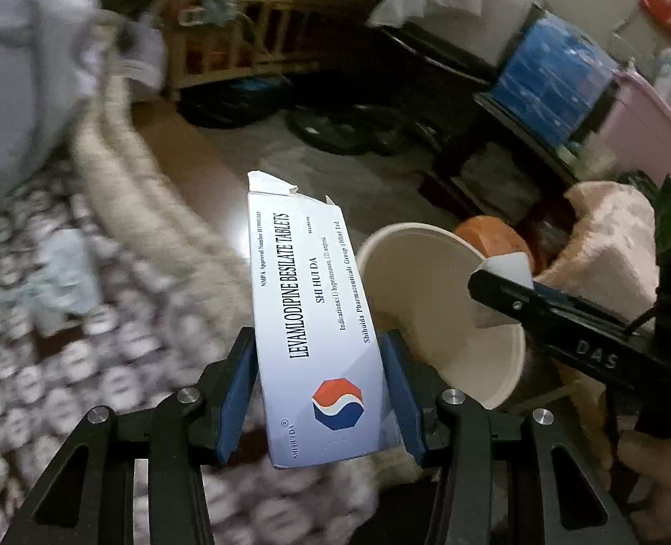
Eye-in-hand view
whether point 333,356 is farther from the viewer than point 444,144
(yes/no)
Answer: no
What is the range offset of point 133,299 behind point 286,325 (millimetres)? Leave out the unit.
Answer: 68
Tell me the distance from the camera to point 303,0. Give it in millimetres. Leave out the unit.
Answer: 740
